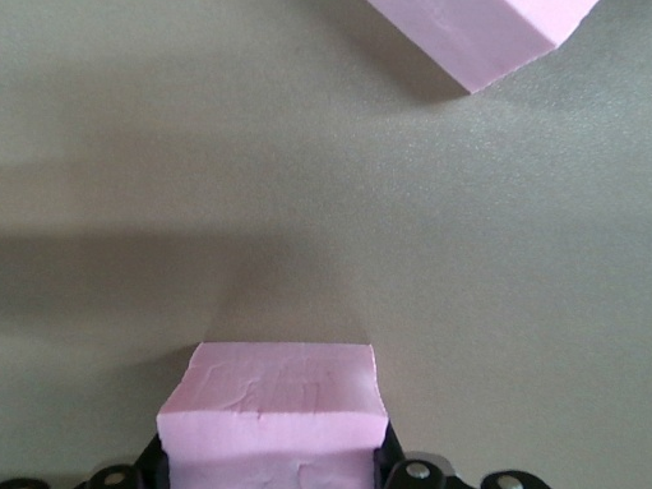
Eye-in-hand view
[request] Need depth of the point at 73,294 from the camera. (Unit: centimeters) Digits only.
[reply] 17.6
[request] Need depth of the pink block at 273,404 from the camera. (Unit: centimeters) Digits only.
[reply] 12.6
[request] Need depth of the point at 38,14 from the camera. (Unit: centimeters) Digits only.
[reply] 16.5
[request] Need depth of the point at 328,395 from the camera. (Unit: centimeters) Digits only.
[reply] 13.3
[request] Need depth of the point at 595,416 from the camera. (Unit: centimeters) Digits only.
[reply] 18.6
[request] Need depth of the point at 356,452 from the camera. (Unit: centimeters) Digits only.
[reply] 12.3
